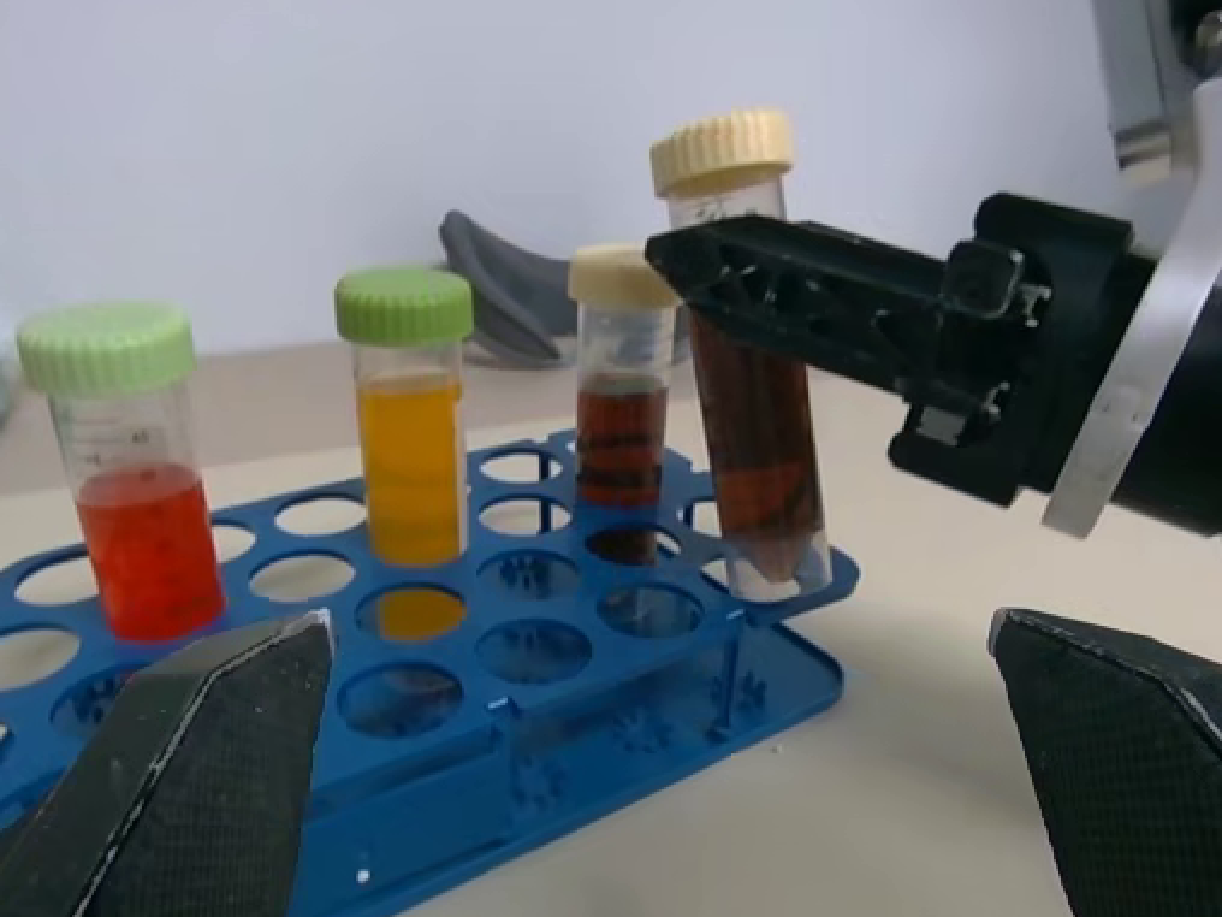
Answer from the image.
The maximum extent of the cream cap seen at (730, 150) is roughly 1.3 in.
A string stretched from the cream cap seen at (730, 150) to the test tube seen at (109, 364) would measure 5.6 in.
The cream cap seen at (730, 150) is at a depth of 8.4 in.
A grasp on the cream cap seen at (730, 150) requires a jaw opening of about 0.6 in.
